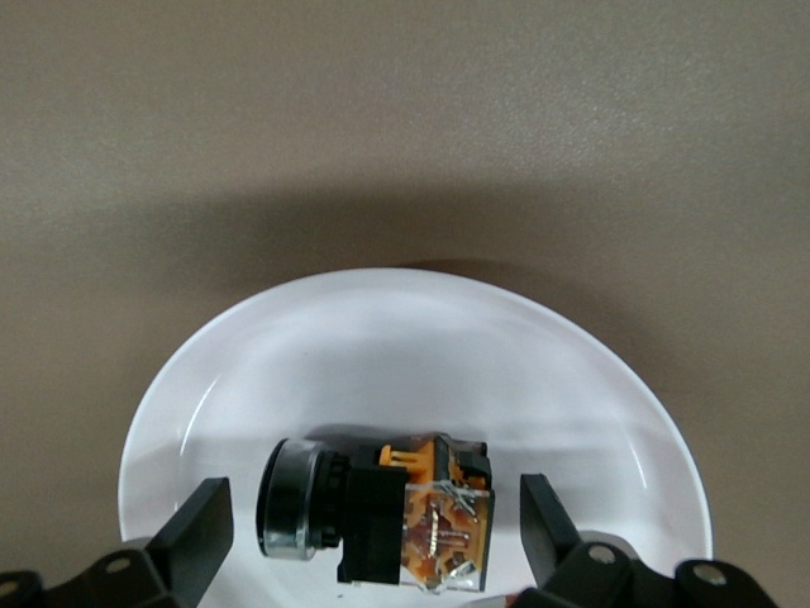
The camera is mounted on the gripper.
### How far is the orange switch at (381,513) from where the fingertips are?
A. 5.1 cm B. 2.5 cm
B.

